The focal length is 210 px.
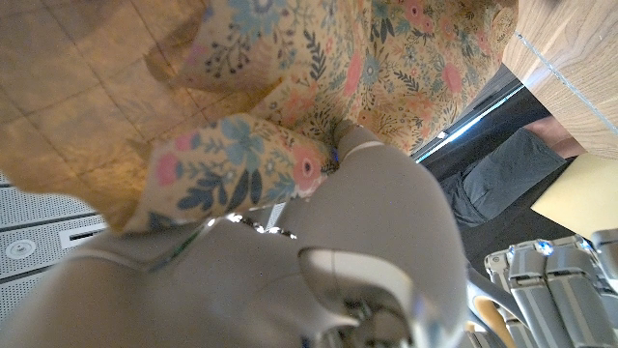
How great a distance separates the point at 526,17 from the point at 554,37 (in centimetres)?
5.2

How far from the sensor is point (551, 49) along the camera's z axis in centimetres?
33.5

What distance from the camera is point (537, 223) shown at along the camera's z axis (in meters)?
1.383

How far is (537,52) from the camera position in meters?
0.379

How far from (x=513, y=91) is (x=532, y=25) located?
4.681ft

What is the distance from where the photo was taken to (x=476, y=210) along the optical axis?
117.5 cm

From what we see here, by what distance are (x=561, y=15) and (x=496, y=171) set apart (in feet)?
3.366

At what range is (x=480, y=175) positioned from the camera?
113.8cm

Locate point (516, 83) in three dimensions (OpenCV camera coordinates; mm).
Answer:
(1287, -572, 1360)

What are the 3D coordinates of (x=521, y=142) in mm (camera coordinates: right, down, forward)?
(979, -168, 1006)

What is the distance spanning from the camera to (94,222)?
108.9 centimetres

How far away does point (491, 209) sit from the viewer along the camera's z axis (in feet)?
3.734

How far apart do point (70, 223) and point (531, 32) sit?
1715 millimetres

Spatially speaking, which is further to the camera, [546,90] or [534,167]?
[534,167]

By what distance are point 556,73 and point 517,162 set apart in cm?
84.0

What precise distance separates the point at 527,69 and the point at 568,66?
0.156 meters

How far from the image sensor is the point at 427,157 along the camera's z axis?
5.817 feet

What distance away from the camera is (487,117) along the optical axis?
57.75 inches

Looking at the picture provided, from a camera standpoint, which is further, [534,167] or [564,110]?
[534,167]

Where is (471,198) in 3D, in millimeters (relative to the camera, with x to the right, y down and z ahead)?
(870, 87, 1177)

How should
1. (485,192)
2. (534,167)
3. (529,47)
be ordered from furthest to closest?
(485,192)
(534,167)
(529,47)

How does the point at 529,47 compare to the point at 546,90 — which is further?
the point at 546,90

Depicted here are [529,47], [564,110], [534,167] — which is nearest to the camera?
[529,47]
